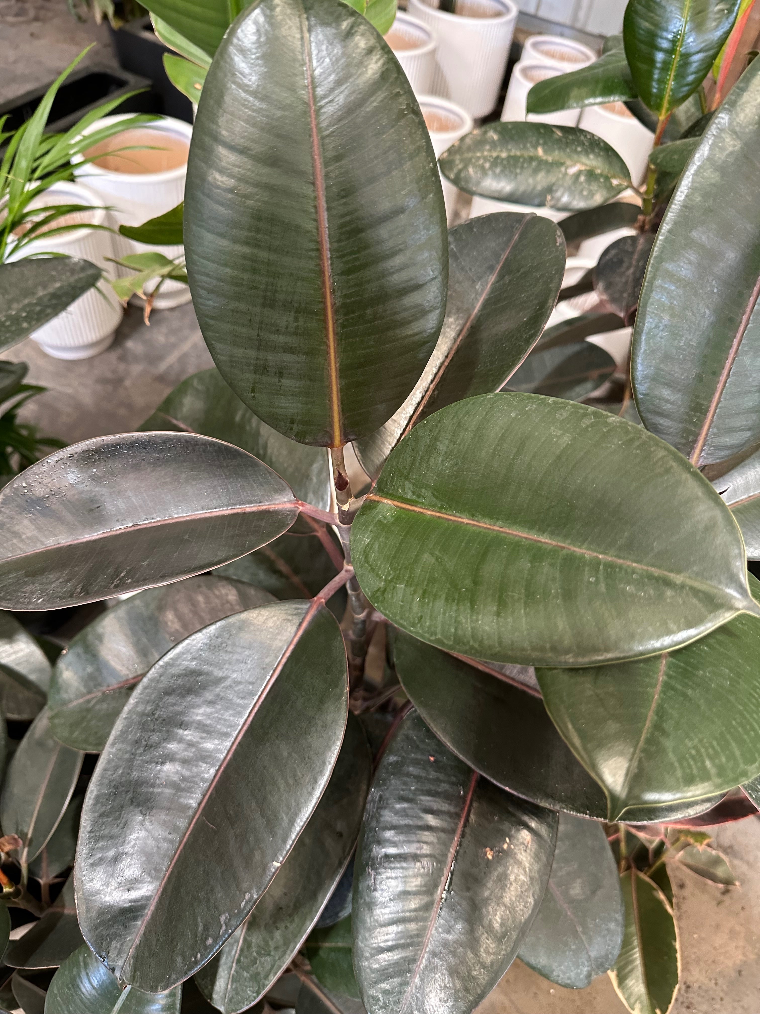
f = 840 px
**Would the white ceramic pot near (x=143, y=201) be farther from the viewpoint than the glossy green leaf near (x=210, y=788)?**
yes

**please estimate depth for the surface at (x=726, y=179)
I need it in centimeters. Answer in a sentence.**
In this image, the depth of the surface at (x=726, y=179) is roughly 32.9 centimeters.

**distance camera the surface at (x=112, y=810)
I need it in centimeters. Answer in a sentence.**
In this image, the depth of the surface at (x=112, y=810) is roughly 33.5 centimeters.

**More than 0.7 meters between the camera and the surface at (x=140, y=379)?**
yes

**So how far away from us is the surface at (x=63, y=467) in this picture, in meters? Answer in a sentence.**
The range from the camera to the surface at (x=63, y=467) is 0.350 meters.

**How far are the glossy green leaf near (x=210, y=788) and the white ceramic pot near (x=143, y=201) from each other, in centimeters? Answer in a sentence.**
The segment joining the glossy green leaf near (x=210, y=788) and the white ceramic pot near (x=143, y=201) has a length of 72.3 centimeters.

